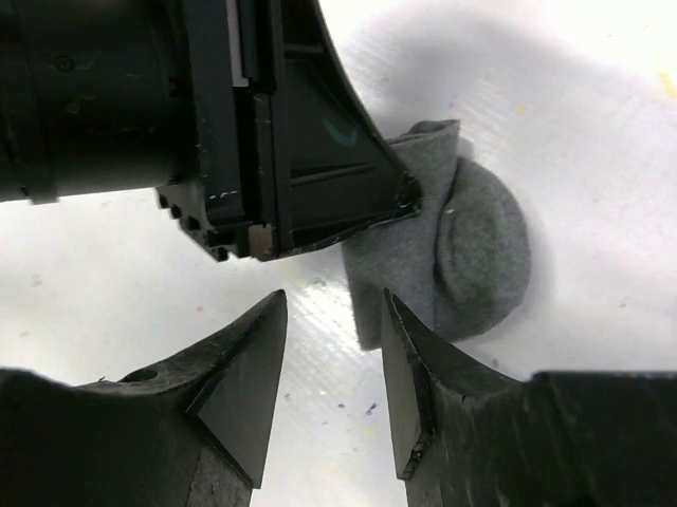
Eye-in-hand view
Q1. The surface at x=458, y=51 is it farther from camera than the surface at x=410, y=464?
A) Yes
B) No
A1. A)

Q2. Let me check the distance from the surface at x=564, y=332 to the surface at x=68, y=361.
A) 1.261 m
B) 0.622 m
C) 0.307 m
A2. C)

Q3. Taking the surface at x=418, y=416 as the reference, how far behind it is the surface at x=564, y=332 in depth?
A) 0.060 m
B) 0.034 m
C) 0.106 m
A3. C)

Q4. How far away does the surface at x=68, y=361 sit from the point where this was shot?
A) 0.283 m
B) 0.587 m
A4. A)

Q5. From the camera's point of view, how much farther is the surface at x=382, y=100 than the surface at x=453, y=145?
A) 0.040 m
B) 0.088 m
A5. A)

